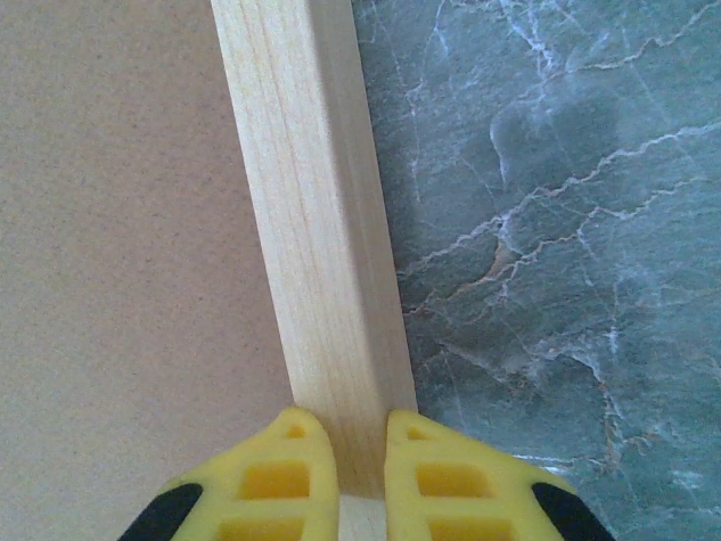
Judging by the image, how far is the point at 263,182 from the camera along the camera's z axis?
0.081m

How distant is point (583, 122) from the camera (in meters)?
0.085

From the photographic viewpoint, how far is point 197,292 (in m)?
0.117

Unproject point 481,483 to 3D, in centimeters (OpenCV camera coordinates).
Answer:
(1.9, 3.4, 7.0)

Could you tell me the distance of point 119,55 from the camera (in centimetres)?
11.0

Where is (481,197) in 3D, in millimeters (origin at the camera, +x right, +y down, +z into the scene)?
(26, -16, 95)

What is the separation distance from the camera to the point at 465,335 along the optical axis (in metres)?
0.102

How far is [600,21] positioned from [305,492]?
0.322 feet

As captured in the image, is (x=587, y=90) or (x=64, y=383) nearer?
(x=587, y=90)

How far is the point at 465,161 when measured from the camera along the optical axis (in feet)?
0.309

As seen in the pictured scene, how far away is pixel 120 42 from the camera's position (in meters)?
0.109

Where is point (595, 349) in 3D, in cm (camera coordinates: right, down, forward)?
(5.0, 1.7, 9.3)

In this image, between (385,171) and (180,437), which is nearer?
(385,171)

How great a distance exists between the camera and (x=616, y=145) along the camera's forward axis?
0.084m

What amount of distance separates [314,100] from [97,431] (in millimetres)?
129

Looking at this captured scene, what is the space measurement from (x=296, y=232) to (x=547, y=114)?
54 millimetres

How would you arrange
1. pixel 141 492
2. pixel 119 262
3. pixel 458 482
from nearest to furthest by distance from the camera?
pixel 458 482
pixel 119 262
pixel 141 492

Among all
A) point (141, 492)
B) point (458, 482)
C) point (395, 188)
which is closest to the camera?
point (458, 482)

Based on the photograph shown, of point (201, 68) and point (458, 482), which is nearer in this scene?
point (458, 482)

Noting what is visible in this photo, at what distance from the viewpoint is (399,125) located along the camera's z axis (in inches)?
3.82

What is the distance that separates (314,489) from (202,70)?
9.3 centimetres

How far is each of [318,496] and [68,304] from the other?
110 millimetres

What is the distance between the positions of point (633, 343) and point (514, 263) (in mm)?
29
